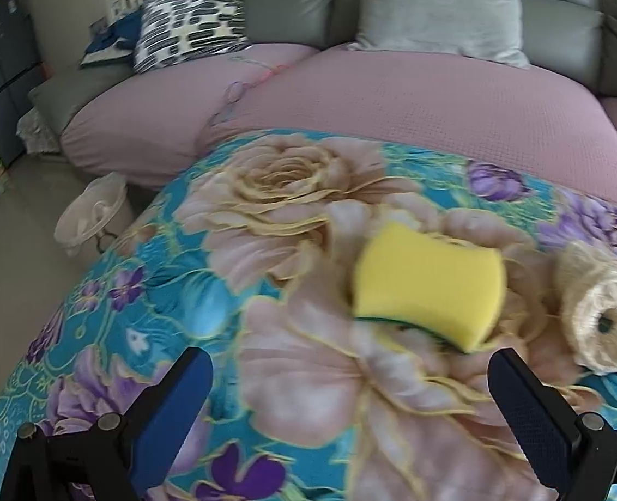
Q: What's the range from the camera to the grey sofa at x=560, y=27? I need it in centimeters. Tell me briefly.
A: Roughly 51 cm.
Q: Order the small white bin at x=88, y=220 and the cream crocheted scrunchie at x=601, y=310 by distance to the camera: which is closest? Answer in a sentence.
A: That's the cream crocheted scrunchie.
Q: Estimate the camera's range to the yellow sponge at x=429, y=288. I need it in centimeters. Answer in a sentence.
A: It's roughly 20 cm from the lens.
